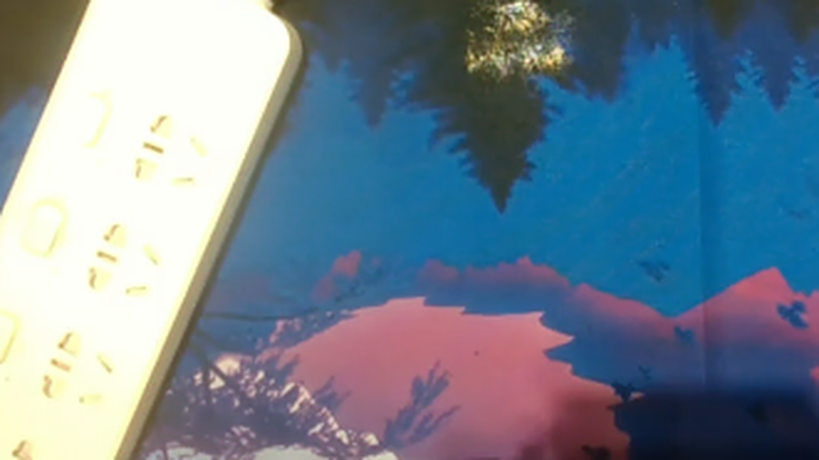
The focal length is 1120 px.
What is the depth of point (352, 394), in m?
0.429
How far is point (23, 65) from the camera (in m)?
0.426
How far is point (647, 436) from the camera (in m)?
0.429
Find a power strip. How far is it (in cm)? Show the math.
Pixel: (144, 152)
Opposite edges: (1, 219), (197, 301)
Span in pixels = √((197 − 1)² + (301 − 219)²) = 212 px
True span ≈ 7.4 cm
Distance = focal length × true span / span in pixels = 1120 × 7.4 / 212 = 39.1 cm
